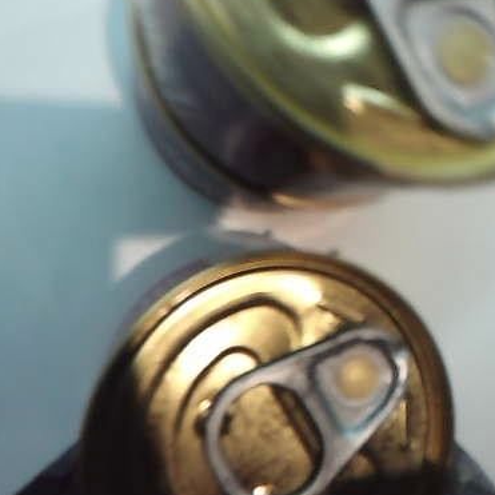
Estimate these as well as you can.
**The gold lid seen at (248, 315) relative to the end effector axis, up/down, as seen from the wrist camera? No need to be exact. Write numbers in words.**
three centimetres up

